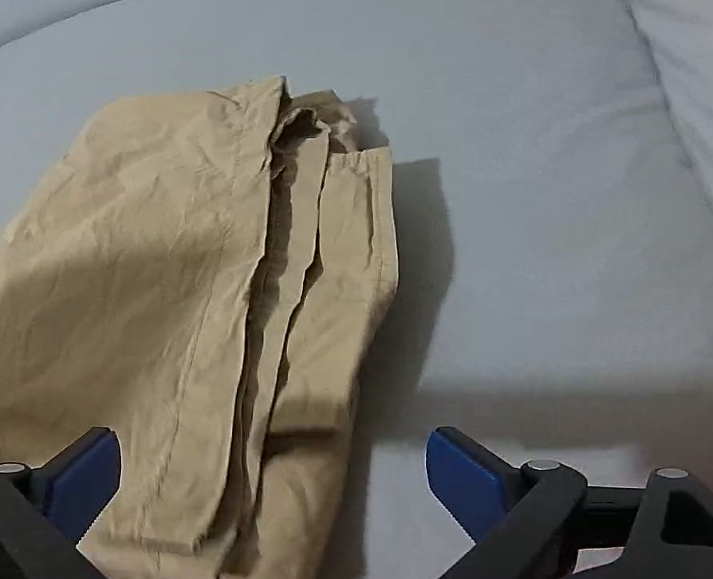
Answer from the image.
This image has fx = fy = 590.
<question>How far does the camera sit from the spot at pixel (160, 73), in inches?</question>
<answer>19.3 inches.</answer>
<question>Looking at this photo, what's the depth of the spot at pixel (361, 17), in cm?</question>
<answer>46.3 centimeters.</answer>
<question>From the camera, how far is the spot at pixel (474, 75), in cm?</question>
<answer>39.2 centimeters.</answer>
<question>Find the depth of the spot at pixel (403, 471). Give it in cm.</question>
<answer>25.0 centimeters.</answer>
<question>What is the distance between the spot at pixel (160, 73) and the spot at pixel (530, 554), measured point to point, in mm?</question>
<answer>519 millimeters.</answer>
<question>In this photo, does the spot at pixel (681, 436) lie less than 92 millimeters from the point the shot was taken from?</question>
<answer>No.</answer>
